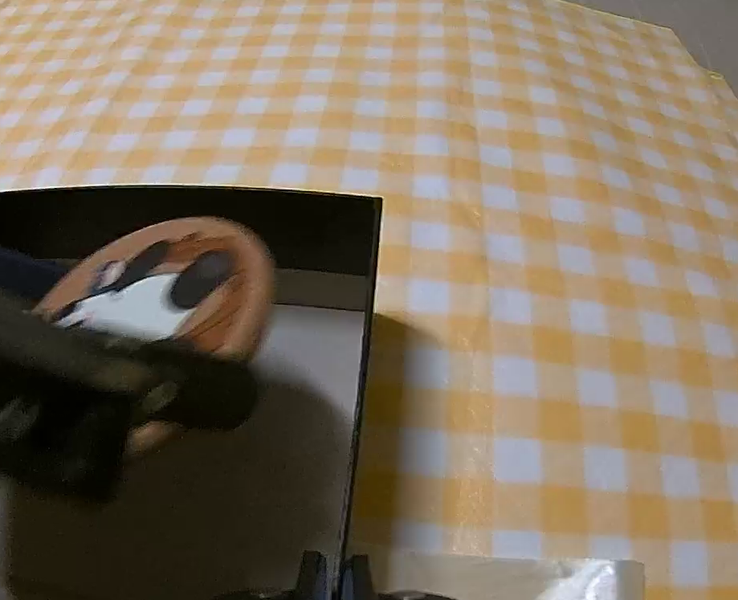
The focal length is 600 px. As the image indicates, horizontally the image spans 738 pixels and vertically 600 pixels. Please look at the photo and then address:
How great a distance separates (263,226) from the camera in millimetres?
246

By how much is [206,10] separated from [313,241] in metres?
0.365

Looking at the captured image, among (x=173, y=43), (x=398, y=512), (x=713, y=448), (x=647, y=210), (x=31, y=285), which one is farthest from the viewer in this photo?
(x=173, y=43)

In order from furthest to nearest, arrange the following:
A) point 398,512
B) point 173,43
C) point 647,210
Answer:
point 173,43 > point 647,210 > point 398,512

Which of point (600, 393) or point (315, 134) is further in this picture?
point (315, 134)

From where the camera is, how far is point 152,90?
406 mm

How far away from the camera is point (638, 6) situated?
1.878 feet

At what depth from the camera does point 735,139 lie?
0.418 metres

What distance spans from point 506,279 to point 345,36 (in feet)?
0.883

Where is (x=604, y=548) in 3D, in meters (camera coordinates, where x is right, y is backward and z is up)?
(0.096, -0.210, -0.095)

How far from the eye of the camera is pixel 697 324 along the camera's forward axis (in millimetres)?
288

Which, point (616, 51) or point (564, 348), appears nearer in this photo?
point (564, 348)

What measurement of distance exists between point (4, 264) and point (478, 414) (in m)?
0.195

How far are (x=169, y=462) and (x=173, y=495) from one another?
0.015 metres

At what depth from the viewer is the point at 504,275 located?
0.295 metres

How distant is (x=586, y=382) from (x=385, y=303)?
0.100 meters

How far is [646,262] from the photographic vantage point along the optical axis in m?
0.312

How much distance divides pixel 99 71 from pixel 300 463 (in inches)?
14.73

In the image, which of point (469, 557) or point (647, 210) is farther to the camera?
point (647, 210)

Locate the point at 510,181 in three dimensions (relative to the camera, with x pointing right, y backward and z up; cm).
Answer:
(8.3, -34.2, 7.2)

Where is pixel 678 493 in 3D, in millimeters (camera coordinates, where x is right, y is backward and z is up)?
(137, -226, -78)

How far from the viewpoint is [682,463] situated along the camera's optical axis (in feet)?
0.772

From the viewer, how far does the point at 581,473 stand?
231mm
